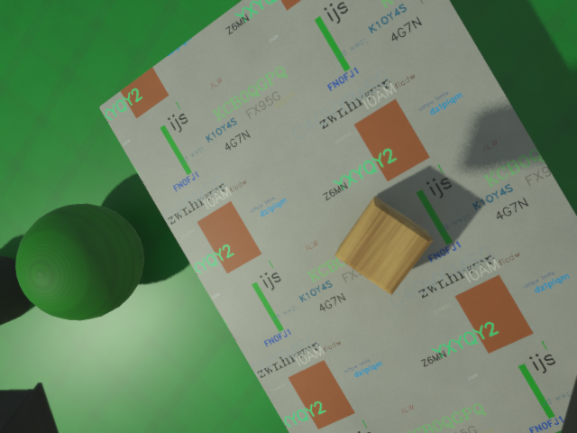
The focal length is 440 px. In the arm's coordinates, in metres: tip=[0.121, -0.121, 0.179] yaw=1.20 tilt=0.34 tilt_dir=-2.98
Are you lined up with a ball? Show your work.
Ball: at (79, 262)
Going straight down, the gripper lands at: (345, 280)
Gap right in the picture ≈ -0.112 m
Gap up in the picture ≈ 0.010 m
Picture right, in the arm's axes = (cos(yaw), sin(yaw)) = (cos(1.20), sin(1.20)) = (0.362, 0.932)
Picture up, in the arm's axes = (-sin(yaw), cos(yaw)) = (-0.932, 0.362)
Move = gap right × picture right + gap up × picture up = -0.112 × (0.362, 0.932) + 0.010 × (-0.932, 0.362) = (-0.050, -0.101) m
Goal = tip + move = (0.121, -0.121) + (-0.050, -0.101) = (0.071, -0.222) m
Distance to move = √((-0.050)² + (-0.101)²) = 0.113 m
Lined up (within 0.02 m)? 0.113 ≥ 0.02, so no
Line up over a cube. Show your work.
Cube: at (383, 245)
Going straight down, the gripper lands at: (345, 280)
Gap right in the picture ≈ 0.016 m
Gap up in the picture ≈ 0.019 m
Picture right, in the arm's axes = (cos(yaw), sin(yaw)) = (cos(1.20), sin(1.20)) = (0.362, 0.932)
Picture up, in the arm's axes = (-sin(yaw), cos(yaw)) = (-0.932, 0.362)
Move = gap right × picture right + gap up × picture up = 0.016 × (0.362, 0.932) + 0.019 × (-0.932, 0.362) = (-0.012, 0.022) m
Goal = tip + move = (0.121, -0.121) + (-0.012, 0.022) = (0.109, -0.099) m
Distance to move = √((-0.012)² + 0.022²) = 0.025 m
Already lined up (within 0.02 m)? 0.025 ≥ 0.02, so no
